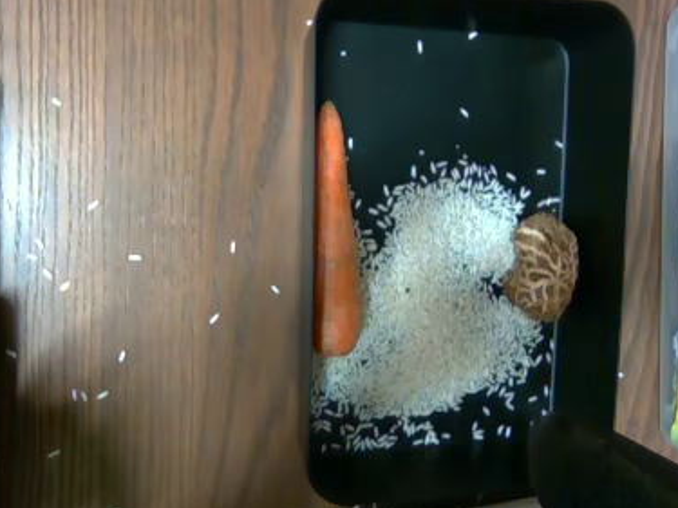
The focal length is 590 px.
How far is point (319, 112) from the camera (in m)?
0.32
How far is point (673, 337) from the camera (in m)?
0.38
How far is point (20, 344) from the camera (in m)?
0.30
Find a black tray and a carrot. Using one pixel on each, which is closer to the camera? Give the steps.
Black tray: at (537, 75), depth ≈ 35.0 cm
Carrot: at (337, 259), depth ≈ 30.8 cm
Compare the depths: 30.8 < 35.0
Closer to the camera: carrot
